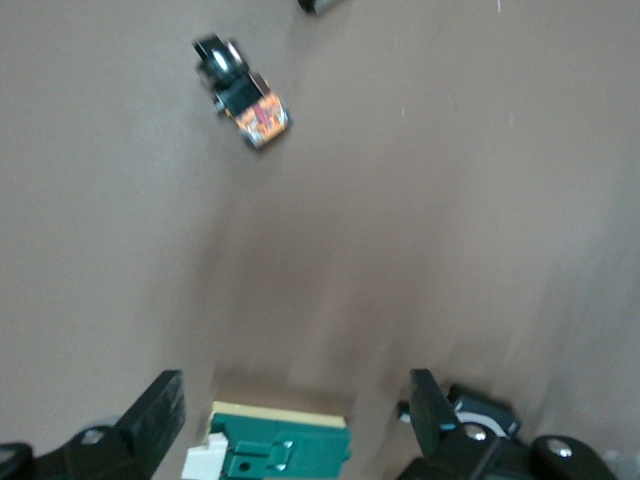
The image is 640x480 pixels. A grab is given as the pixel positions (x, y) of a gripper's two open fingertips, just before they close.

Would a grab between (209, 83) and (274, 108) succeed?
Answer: No

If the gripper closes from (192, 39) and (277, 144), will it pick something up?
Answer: Yes

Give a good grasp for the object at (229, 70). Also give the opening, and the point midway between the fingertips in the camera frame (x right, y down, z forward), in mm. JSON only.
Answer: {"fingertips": [[201, 116], [272, 71]], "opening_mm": 61, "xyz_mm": [-61, -106, 276]}

